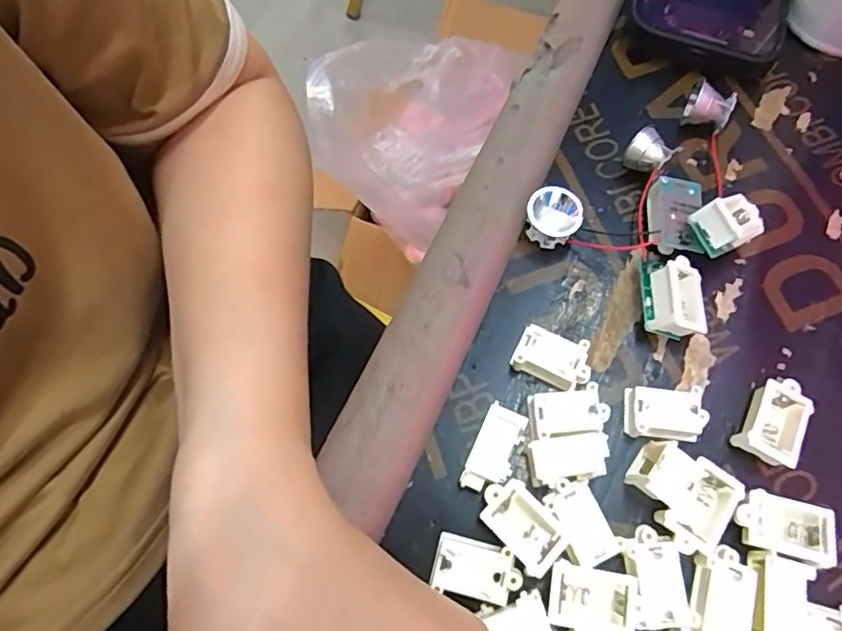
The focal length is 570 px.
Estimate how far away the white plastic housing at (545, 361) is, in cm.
22.0
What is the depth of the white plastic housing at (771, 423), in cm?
20.8
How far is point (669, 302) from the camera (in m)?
0.215
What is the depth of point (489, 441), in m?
0.196
